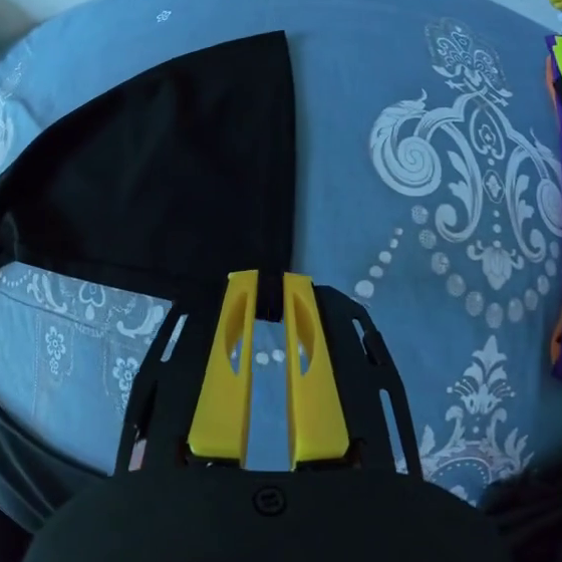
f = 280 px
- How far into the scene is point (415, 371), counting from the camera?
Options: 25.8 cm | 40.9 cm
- 25.8 cm
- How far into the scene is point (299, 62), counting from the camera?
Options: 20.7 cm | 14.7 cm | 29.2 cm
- 29.2 cm
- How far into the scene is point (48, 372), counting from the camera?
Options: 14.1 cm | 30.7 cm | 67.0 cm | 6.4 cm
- 30.7 cm
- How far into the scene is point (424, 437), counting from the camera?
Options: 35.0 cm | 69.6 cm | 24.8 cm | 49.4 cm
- 24.8 cm
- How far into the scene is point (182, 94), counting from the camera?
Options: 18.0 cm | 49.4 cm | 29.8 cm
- 29.8 cm
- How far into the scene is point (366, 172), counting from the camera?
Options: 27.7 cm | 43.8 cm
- 27.7 cm
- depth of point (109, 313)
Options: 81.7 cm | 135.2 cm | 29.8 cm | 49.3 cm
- 29.8 cm
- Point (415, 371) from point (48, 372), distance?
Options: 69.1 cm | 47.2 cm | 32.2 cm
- 47.2 cm
